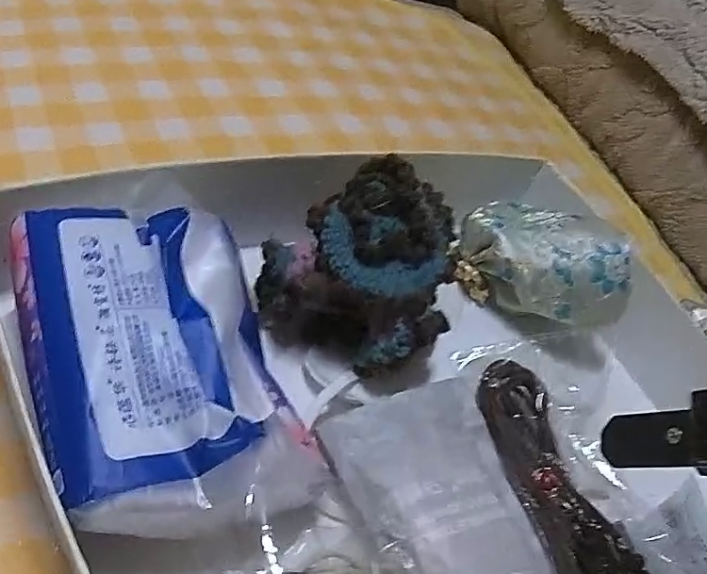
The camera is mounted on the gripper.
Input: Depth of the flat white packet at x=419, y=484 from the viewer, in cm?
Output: I'd estimate 24.2cm.
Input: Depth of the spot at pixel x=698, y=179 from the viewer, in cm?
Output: I'd estimate 52.7cm.
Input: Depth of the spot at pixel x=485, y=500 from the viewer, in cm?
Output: I'd estimate 24.7cm.
